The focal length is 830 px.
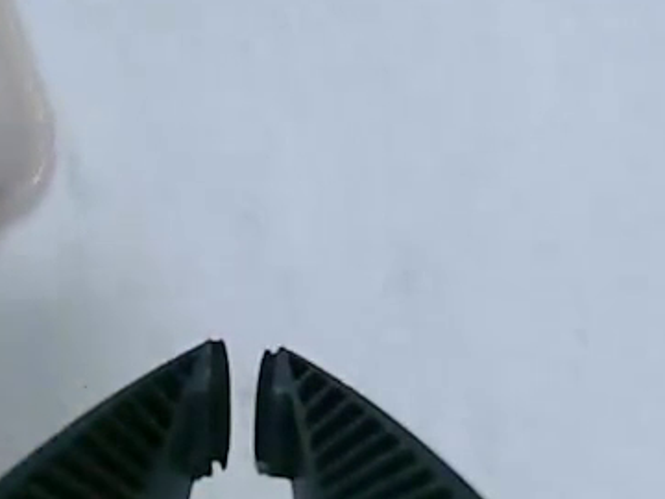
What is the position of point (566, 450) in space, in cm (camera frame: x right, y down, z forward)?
(5.3, 4.6, 19.2)

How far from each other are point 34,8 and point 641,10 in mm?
149

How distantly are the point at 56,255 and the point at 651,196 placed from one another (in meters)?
0.142

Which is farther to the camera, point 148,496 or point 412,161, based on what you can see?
point 412,161

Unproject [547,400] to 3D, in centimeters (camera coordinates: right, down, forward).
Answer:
(4.9, 3.5, 19.4)

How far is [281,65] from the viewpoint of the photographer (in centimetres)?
20.5

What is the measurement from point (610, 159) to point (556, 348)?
0.047 metres

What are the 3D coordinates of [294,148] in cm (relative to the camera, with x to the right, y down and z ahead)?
(-0.9, -2.4, 20.2)

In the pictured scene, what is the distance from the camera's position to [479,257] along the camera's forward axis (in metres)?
0.199

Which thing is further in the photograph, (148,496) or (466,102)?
(466,102)

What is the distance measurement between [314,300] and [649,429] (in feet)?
0.267

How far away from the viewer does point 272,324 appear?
0.195 metres

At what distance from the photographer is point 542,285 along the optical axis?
198 mm

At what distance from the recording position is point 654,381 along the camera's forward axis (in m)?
0.195

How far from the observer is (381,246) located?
0.199 meters

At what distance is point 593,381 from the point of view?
195mm

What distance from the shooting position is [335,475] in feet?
0.345

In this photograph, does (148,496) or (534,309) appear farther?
(534,309)

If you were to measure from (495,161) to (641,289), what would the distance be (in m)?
0.045

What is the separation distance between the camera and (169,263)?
0.197 m

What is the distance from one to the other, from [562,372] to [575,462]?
2.0cm
